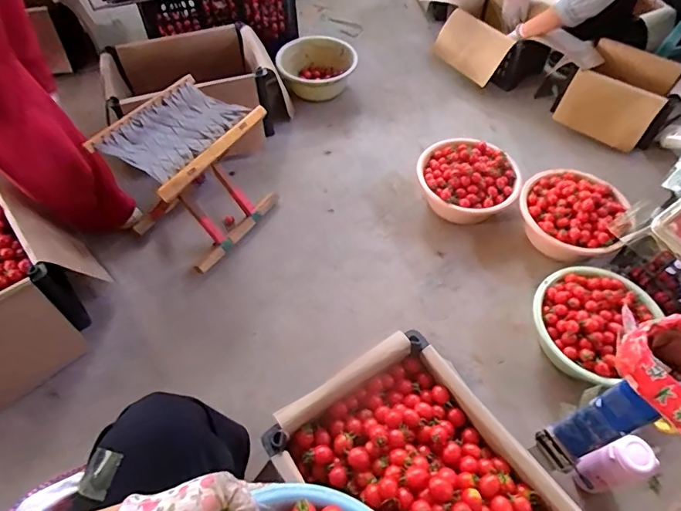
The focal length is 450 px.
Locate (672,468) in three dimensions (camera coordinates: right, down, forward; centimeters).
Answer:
(61.5, 39.5, 83.9)

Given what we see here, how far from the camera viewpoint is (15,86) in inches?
33.94

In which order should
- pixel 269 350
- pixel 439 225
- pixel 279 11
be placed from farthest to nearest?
pixel 279 11 → pixel 439 225 → pixel 269 350

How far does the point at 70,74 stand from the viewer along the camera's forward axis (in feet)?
4.870

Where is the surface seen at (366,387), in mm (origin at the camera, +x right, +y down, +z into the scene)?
(39, 200, 685)

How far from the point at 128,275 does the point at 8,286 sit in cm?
26.7

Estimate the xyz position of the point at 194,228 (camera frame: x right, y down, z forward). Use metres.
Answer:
(-0.368, -0.069, 1.141)

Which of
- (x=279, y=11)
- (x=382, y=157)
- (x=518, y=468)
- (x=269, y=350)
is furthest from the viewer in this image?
(x=279, y=11)

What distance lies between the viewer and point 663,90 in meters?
1.307

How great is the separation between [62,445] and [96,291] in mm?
330

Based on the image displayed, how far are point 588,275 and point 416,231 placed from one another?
405 millimetres

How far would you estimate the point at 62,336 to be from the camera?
3.037 feet

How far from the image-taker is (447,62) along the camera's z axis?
1478 millimetres

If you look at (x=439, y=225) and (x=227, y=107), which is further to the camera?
(x=439, y=225)

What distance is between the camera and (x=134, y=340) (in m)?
1.012

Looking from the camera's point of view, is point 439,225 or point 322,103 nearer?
point 439,225

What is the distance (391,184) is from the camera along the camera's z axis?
4.150ft

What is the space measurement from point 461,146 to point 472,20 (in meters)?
0.495

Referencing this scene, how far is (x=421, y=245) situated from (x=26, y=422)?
3.038 ft

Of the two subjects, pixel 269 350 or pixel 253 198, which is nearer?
pixel 269 350

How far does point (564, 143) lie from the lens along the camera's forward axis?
4.634 feet

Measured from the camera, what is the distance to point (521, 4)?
146.2cm

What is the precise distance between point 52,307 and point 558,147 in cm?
141.8
